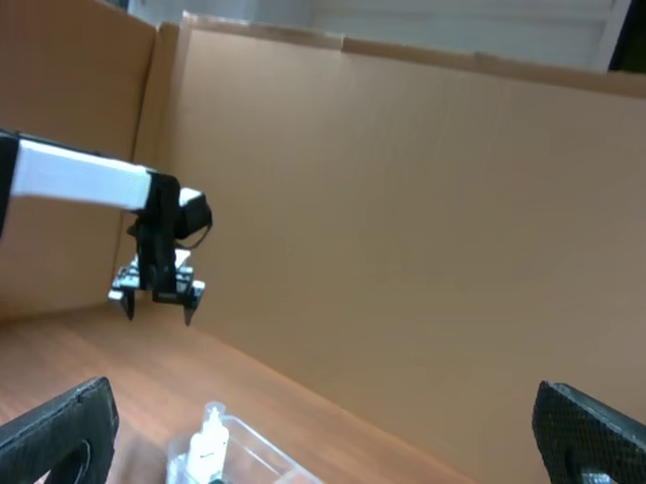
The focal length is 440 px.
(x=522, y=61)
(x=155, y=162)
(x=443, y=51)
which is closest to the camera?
(x=522, y=61)

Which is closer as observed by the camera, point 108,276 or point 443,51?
point 443,51

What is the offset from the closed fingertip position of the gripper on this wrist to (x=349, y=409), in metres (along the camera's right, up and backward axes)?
(0.057, -0.341, -0.883)

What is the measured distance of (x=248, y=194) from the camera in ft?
3.589

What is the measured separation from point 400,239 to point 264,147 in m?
0.410

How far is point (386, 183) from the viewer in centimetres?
90.6

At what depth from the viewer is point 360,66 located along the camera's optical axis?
924mm

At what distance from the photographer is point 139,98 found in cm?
115.5

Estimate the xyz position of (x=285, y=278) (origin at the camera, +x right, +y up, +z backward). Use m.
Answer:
(-0.087, -0.088, -1.049)

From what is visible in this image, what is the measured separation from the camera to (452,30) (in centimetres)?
259.5

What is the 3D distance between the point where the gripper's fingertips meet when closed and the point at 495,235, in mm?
777

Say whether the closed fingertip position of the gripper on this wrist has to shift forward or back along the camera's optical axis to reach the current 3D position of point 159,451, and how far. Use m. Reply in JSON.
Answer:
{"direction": "forward", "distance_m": 0.641}

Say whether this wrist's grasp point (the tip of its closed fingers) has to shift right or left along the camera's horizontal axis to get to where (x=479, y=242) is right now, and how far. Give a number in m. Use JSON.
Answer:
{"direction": "right", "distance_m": 0.295}

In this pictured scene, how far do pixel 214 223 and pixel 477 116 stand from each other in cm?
69.5

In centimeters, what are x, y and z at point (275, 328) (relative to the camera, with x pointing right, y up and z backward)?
(-11.6, -21.2, -107.3)

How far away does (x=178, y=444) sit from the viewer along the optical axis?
2.097ft

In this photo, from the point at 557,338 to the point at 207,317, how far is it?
843 mm

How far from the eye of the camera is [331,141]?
0.968 m

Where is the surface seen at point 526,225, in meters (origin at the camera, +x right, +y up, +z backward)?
(0.368, 0.030, -0.774)

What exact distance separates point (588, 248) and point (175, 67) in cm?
109.3

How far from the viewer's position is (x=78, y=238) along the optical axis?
1108 mm

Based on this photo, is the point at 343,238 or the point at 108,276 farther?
the point at 108,276

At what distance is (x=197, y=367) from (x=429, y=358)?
0.536 m

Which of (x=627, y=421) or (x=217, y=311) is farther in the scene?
(x=217, y=311)

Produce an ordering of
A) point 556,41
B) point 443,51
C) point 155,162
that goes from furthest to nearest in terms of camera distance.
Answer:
point 556,41 > point 155,162 > point 443,51

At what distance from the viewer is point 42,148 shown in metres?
0.440

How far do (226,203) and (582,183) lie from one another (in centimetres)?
79.9
